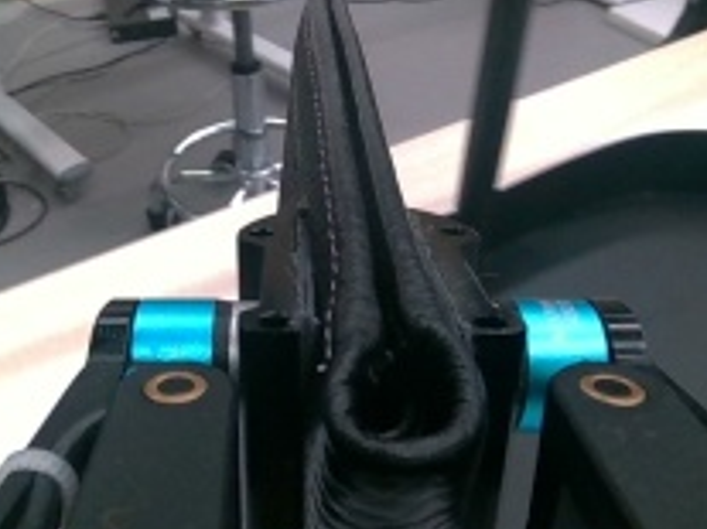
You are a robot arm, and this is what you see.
What distance separates the point at (x=558, y=172) from the point at (x=158, y=162)?
1: 470.6 cm 2: 247.8 cm 3: 130.5 cm
-> 3
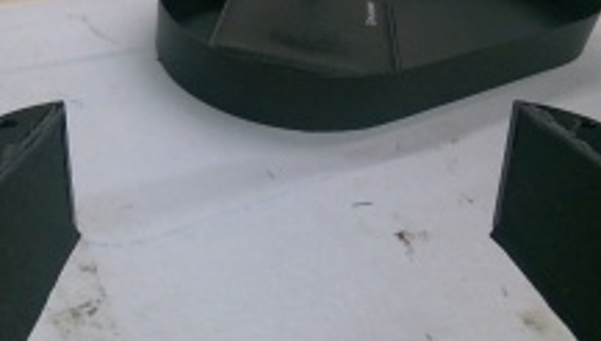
What distance separates the point at (x=261, y=153) from the tray at (x=477, y=62)?
1: 12.5 cm 2: 4.4 cm 3: 2.6 cm 4: 7.4 cm
-> 1
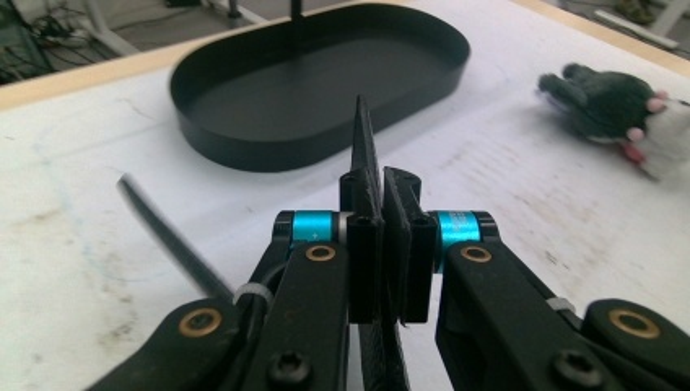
What distance separates the point at (x=607, y=57) from the point at (x=318, y=158)?
1: 21.7 cm 2: 148.8 cm 3: 41.3 cm 4: 78.3 cm
-> 3
